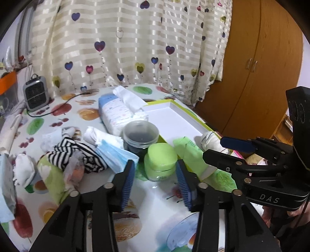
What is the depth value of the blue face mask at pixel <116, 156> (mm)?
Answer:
193 millimeters.
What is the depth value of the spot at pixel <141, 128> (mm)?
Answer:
235 millimeters.
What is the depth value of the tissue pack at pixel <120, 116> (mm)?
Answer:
241 millimeters.
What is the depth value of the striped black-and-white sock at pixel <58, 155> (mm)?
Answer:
156 millimeters.
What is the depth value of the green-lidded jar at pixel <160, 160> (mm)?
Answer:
183 millimeters.
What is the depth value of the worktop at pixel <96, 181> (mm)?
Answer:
191 millimeters.
